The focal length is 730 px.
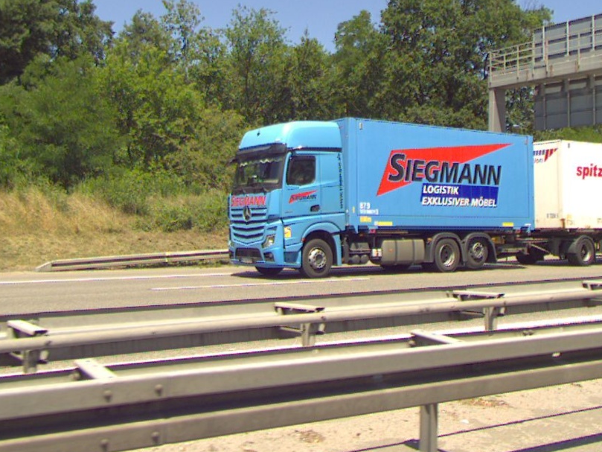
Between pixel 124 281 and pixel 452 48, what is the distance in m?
34.6

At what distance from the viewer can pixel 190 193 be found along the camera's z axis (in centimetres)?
2833

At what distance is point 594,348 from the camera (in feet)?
15.4

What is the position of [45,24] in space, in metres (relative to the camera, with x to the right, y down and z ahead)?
(-13.60, -10.31, 37.47)

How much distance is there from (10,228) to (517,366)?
21423 millimetres

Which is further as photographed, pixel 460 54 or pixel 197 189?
pixel 460 54

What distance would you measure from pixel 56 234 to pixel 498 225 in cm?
1399

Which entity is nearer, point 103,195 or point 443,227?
point 443,227

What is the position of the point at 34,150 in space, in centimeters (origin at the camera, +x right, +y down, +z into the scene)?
(-1189, -324, 3159)

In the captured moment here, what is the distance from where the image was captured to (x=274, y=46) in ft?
162

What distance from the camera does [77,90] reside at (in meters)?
32.3

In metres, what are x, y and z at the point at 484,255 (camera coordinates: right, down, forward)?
(5.39, 0.83, 22.47)

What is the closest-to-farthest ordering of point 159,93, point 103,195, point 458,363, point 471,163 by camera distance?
1. point 458,363
2. point 471,163
3. point 103,195
4. point 159,93

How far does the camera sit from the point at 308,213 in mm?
19165

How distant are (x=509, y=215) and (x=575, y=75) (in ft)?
42.2

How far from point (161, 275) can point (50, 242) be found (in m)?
7.79

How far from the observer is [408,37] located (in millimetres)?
49108

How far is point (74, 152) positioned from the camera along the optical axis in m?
32.7

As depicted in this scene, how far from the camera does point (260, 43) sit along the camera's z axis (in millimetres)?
47421

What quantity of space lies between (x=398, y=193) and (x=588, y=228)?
9301 millimetres

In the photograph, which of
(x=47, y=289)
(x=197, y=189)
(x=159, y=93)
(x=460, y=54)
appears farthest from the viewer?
(x=460, y=54)

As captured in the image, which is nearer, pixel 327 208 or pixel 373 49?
pixel 327 208

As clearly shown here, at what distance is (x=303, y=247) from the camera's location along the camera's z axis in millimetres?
19584
